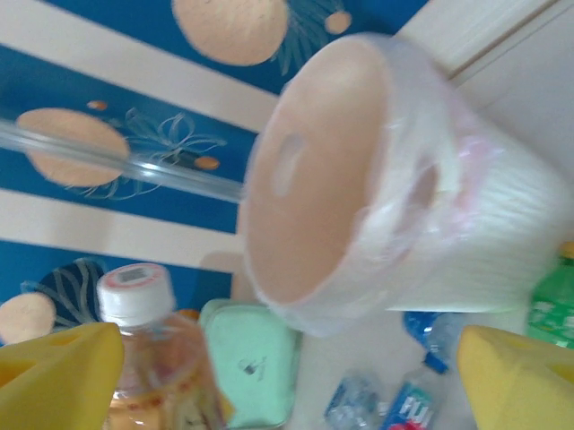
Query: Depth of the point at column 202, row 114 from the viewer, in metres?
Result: 0.726
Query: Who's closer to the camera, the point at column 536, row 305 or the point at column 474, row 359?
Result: point at column 474, row 359
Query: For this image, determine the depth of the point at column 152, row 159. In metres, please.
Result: 0.897
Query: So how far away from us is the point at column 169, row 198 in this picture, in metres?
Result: 0.929
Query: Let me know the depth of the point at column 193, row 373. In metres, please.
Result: 0.159
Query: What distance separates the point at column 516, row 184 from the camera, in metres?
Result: 0.310
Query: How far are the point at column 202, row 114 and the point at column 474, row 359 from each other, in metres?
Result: 0.718
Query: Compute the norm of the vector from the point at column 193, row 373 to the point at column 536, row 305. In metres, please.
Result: 0.354
